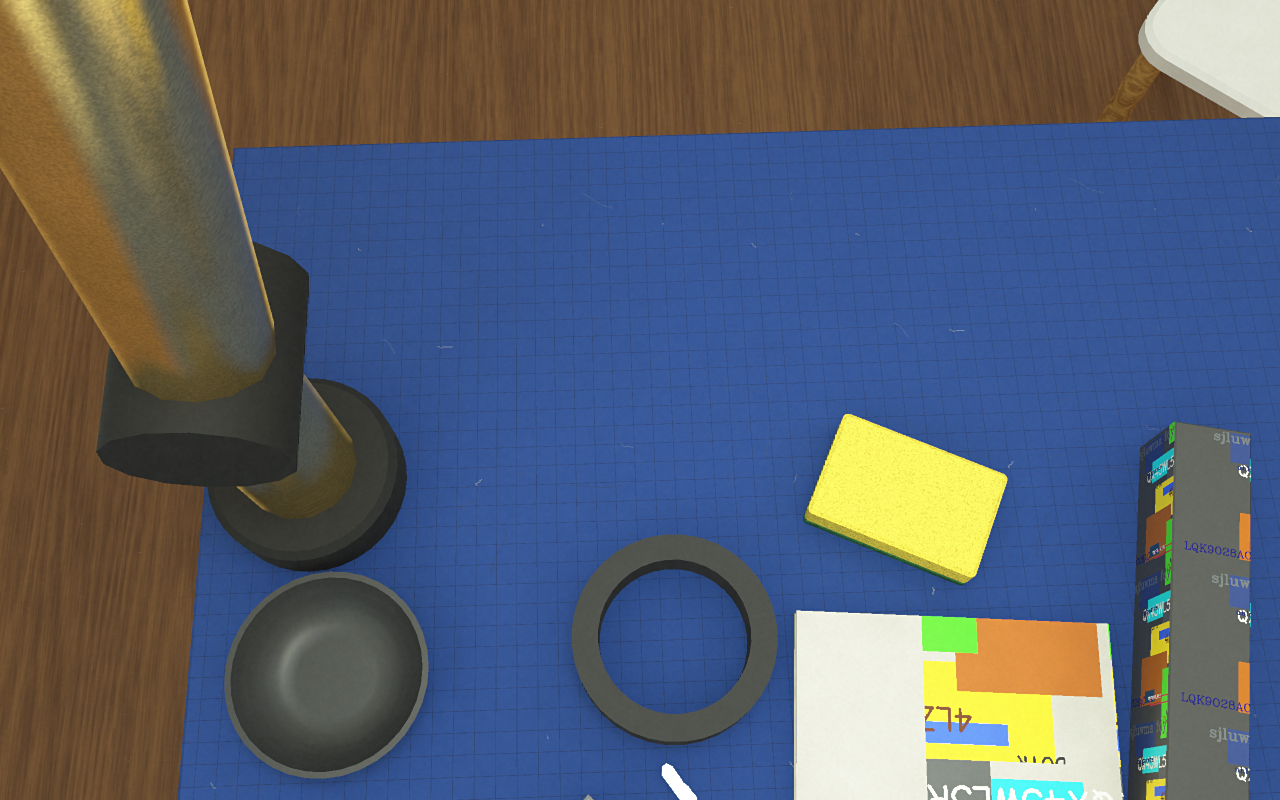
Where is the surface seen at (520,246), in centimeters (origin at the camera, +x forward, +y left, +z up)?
(70.2, 6.9, 8.8)

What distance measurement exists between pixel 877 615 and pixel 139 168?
17.21 inches

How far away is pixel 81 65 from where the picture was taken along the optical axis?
258 mm

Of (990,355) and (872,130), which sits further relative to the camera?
(872,130)

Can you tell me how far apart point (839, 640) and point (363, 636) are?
242 millimetres

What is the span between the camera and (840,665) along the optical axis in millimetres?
613

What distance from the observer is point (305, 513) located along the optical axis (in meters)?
0.604

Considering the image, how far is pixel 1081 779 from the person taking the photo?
0.595 m

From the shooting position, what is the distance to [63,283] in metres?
1.685

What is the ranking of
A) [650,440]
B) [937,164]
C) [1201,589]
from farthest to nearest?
[937,164]
[650,440]
[1201,589]

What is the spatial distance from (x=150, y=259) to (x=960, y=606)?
1.463ft

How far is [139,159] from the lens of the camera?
0.296 metres

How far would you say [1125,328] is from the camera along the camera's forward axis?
0.686 metres

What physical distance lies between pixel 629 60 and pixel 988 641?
1.357 m

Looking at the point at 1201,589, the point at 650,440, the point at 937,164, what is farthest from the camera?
the point at 937,164

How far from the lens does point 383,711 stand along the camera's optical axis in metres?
0.610

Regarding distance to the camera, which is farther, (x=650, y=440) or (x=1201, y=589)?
(x=650, y=440)

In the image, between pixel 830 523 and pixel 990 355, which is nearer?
pixel 830 523

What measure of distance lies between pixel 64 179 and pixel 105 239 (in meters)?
0.031

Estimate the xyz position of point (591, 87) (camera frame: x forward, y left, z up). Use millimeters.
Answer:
(1792, 71, 458)

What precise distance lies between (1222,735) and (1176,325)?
233mm

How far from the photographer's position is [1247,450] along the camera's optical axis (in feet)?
2.011

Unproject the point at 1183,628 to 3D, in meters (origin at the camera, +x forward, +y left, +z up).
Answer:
(0.583, -0.260, -0.109)
